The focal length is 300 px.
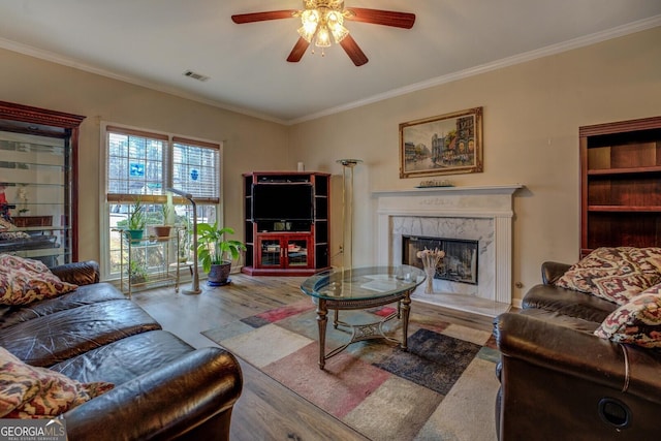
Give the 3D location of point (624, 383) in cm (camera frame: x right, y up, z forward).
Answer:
(95, -53, 95)

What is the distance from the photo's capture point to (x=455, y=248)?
368 cm

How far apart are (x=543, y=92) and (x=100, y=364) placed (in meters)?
4.20

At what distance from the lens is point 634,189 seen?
2.73 m

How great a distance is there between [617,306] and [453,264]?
5.88 ft

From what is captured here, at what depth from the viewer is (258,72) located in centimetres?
361

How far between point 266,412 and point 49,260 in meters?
3.05

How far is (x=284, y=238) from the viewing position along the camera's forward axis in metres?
4.82

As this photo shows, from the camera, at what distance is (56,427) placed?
670 millimetres

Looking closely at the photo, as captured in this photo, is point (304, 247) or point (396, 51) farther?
point (304, 247)

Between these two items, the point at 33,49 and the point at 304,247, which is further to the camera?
the point at 304,247

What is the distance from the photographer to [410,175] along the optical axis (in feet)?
13.3

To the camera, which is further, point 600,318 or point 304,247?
point 304,247

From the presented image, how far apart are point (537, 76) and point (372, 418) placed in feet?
11.8

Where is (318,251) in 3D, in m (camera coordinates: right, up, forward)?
(-0.20, -0.52, 4.98)

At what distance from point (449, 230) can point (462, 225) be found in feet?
0.52

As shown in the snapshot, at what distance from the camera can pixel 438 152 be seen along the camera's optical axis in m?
3.79

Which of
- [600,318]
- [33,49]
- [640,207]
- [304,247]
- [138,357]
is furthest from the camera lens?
[304,247]

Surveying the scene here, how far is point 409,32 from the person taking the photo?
275 centimetres

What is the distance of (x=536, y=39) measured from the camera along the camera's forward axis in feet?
9.47

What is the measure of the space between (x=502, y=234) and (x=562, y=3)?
2.11 meters

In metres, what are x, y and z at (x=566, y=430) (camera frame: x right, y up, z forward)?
(0.85, -0.76, 1.07)

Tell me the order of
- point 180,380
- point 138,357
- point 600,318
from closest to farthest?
point 180,380 → point 138,357 → point 600,318
